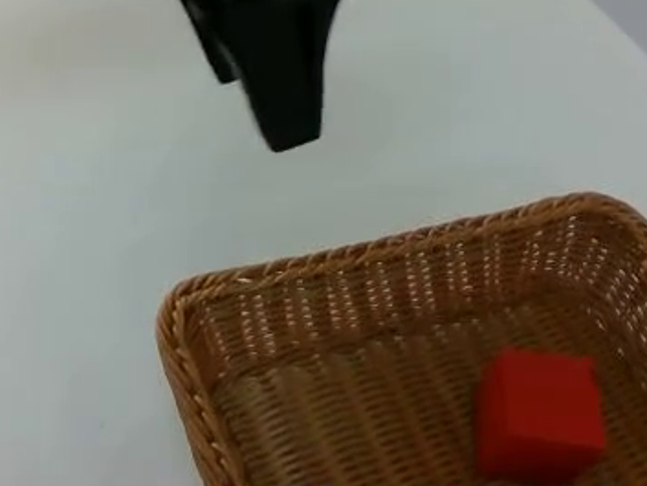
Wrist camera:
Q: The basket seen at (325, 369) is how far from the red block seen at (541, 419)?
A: 4.9 inches
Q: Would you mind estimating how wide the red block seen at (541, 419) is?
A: 2.4 inches
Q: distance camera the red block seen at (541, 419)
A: 21.5 inches
